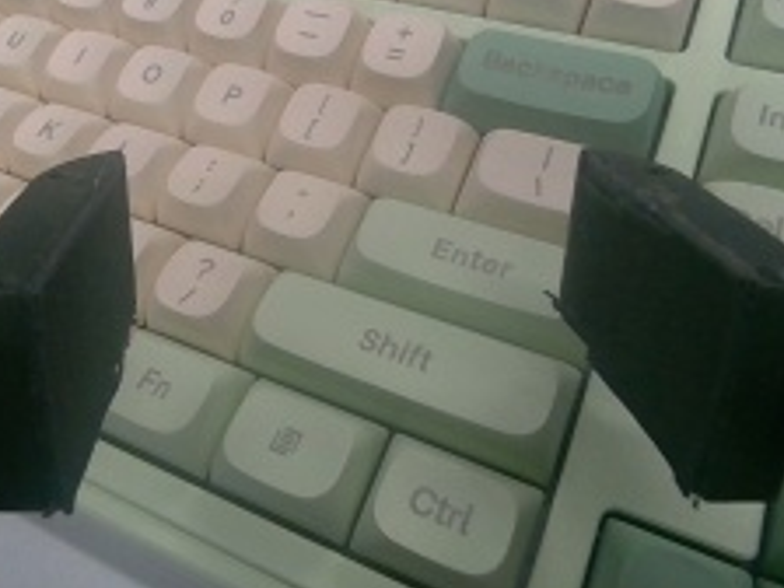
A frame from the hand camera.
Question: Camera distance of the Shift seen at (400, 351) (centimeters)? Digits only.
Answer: 11.4

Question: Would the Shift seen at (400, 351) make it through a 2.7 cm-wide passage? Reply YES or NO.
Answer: YES

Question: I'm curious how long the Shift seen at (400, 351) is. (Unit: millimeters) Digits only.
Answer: 48

